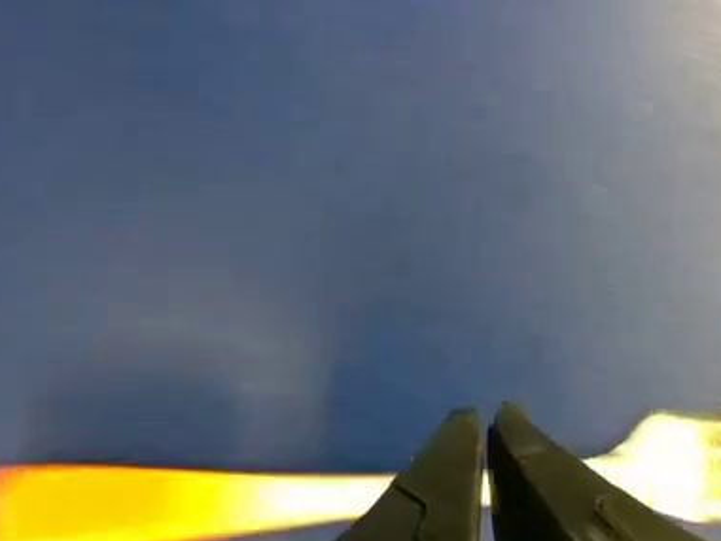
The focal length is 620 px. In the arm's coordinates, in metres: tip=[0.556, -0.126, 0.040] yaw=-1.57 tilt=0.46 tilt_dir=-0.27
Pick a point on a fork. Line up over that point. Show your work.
Fork: pixel (159, 509)
Where the gripper would land: (460, 429)
Gap right in the image ≈ -0.067 m
Gap up in the image ≈ -0.017 m
Image right, in the arm's axes = (cos(yaw), sin(yaw)) = (cos(-1.57), sin(-1.57)) = (0.001, -1.000)
Image up, in the arm's axes = (-sin(yaw), cos(yaw)) = (1.000, 0.001)
Move = gap right × image right + gap up × image up = -0.067 × (0.001, -1.000) + (-0.017) × (1.000, 0.001) = (-0.017, 0.067) m
Target = tip + move = (0.556, -0.126) + (-0.017, 0.067) = (0.539, -0.059) m
Length of the move = √((-0.017)² + 0.067²) = 0.069 m
Lined up before the move (within 0.02 m)? 0.069 ≥ 0.02, so no
